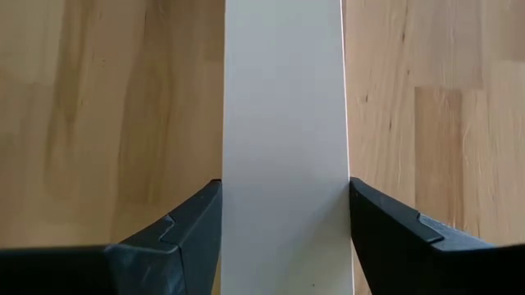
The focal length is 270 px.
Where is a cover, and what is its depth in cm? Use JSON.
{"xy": [283, 147], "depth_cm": 9.7}
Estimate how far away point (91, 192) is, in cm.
14.6
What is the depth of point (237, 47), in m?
0.103
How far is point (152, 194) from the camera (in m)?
0.146
